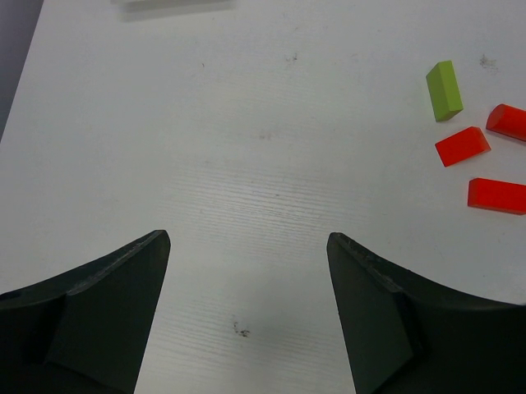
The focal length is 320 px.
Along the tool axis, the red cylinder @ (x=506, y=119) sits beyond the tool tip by 0.160m.
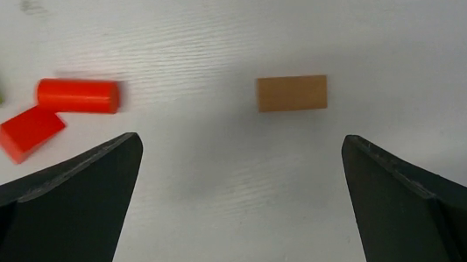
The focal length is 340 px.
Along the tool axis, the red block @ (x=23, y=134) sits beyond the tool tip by 0.054m.
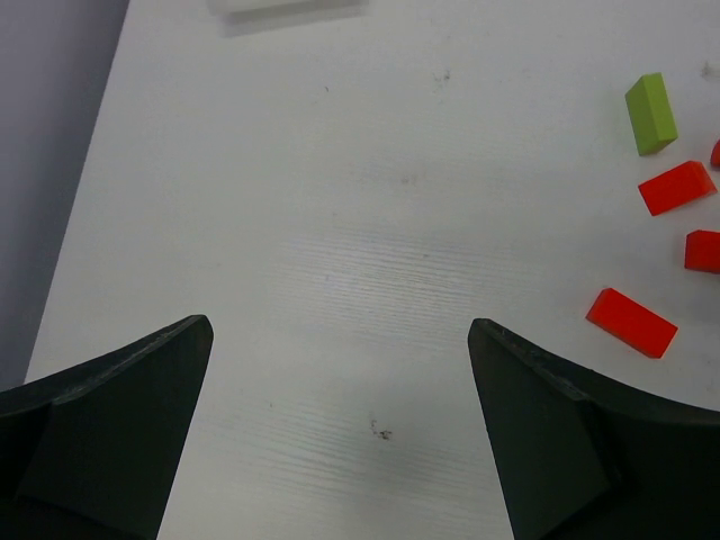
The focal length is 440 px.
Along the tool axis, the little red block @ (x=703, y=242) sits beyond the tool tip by 0.123m.
